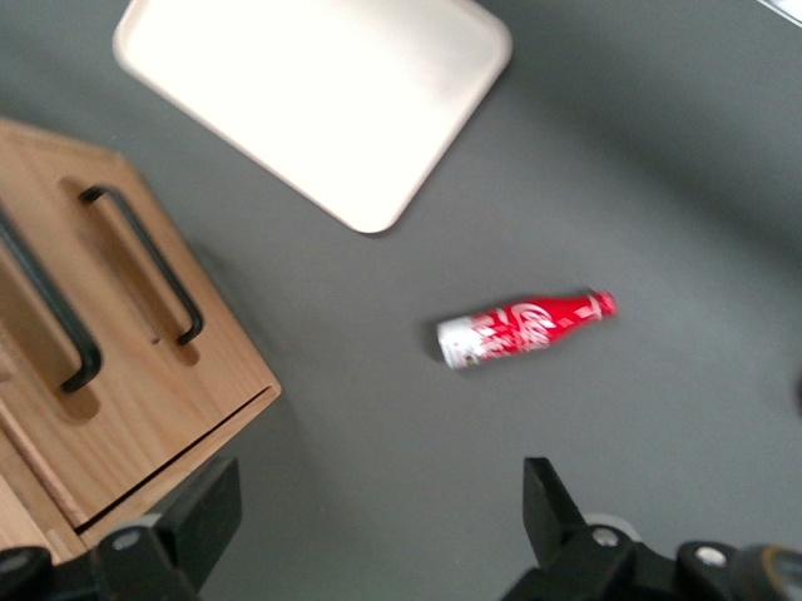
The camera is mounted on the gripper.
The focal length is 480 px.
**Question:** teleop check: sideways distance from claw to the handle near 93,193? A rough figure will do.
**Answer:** 11 inches to the left

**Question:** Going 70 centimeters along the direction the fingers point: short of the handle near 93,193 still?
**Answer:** no

